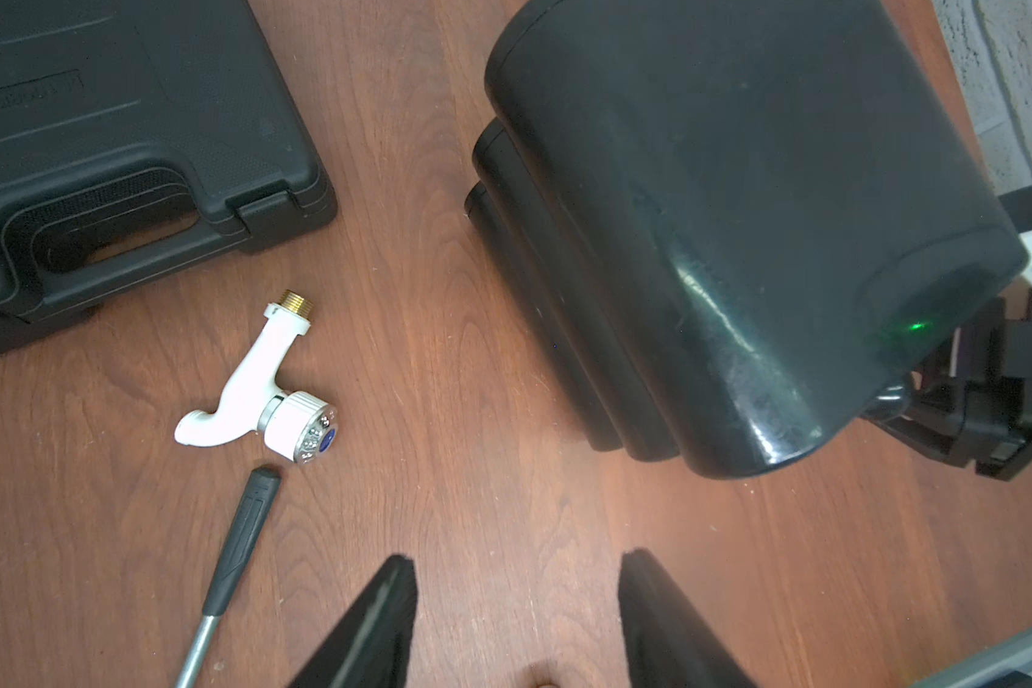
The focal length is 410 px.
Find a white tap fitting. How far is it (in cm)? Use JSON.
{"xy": [293, 420], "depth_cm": 24.7}
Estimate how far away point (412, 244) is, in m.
0.316
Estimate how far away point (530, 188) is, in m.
0.220
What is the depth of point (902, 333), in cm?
16.7
